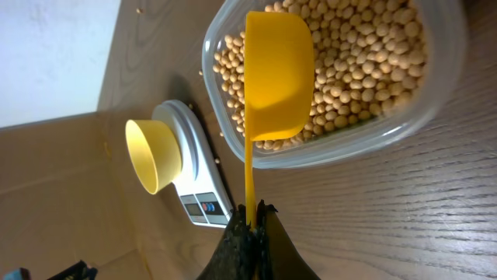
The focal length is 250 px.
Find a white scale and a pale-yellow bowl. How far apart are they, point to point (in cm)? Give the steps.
White scale: pixel (199, 186), depth ~ 39.5 cm
Pale-yellow bowl: pixel (151, 139), depth ~ 34.6 cm
Gap in the image plane ~ 9.3 cm
Depth gap = 39.5 - 34.6 = 4.9 cm
Distance = sqrt(gap in the image plane**2 + depth gap**2) = sqrt(9.3**2 + 4.9**2) = 10.5 cm
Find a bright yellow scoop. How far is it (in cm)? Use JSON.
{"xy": [278, 39], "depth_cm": 10.7}
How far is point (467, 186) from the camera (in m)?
0.153
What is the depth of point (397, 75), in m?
0.130
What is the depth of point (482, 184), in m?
0.148
